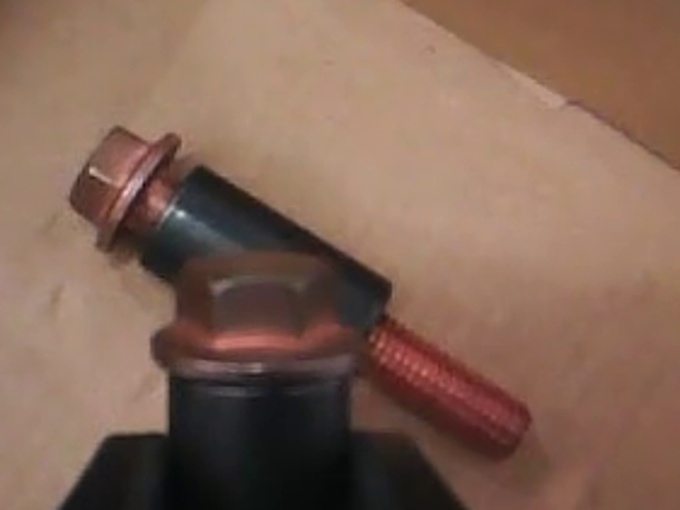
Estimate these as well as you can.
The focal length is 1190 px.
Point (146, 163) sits 18.1 centimeters from the camera.
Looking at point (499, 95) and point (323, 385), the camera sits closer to point (323, 385).
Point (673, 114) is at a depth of 20.4 centimeters.
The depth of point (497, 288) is 20.4 centimeters.
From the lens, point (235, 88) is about 20.2 centimeters away.
